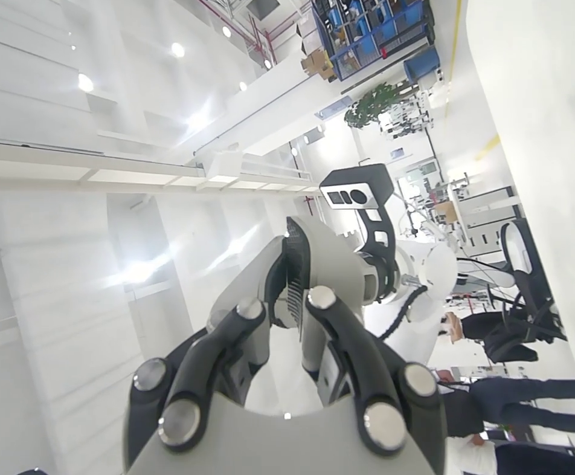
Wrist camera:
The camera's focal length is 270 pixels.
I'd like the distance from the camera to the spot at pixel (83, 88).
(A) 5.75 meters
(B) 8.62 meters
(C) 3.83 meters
C

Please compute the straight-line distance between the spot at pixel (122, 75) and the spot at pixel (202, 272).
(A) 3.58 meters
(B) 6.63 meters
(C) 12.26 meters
A

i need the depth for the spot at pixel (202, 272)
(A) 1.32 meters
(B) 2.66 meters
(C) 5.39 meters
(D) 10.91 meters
C

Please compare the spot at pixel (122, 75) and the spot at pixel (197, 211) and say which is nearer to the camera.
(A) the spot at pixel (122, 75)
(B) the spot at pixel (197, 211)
A

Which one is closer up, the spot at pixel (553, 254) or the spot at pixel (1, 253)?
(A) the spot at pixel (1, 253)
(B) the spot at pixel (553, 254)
B

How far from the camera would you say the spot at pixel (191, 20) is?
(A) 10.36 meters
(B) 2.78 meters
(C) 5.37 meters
C

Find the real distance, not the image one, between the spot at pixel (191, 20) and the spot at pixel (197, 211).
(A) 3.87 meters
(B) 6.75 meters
A

